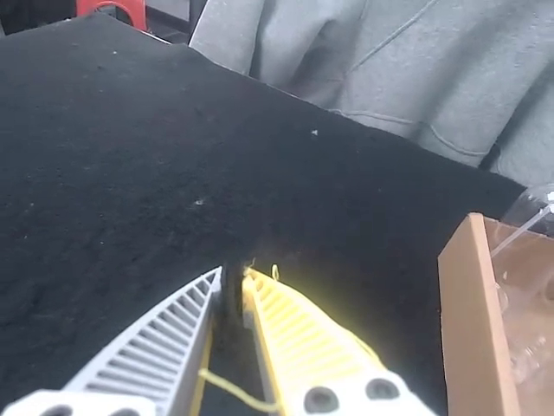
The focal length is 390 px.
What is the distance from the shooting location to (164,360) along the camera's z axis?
88 mm

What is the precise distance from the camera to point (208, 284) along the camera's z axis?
0.403 feet

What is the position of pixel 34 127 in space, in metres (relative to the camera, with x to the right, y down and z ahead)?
(-0.189, -0.061, 0.319)

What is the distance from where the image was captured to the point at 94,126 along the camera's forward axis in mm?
336

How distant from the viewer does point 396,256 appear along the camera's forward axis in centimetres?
29.3

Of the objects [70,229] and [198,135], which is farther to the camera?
[198,135]

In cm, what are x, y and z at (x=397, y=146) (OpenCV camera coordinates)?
(13.6, -5.9, 41.3)

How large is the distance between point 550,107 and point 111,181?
551mm

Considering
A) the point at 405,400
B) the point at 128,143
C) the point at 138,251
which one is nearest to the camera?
the point at 405,400

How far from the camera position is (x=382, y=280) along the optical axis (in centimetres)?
27.4

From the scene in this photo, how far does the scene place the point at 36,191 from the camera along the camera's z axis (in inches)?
10.67

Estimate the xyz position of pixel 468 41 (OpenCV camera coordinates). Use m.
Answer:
(0.242, -0.196, 0.477)

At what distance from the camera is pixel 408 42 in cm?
48.2

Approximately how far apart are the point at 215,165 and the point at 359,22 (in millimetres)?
286

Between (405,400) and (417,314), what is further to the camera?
(417,314)

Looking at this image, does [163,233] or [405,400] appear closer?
[405,400]

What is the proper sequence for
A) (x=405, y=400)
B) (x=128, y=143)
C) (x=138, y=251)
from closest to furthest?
(x=405, y=400), (x=138, y=251), (x=128, y=143)

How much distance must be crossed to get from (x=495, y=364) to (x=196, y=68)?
39.6 centimetres

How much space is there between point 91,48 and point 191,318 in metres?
0.42

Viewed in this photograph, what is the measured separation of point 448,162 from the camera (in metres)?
0.41

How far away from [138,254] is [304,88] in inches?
15.98

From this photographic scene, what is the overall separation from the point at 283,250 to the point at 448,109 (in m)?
0.39

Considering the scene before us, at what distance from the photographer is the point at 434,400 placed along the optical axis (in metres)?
0.22
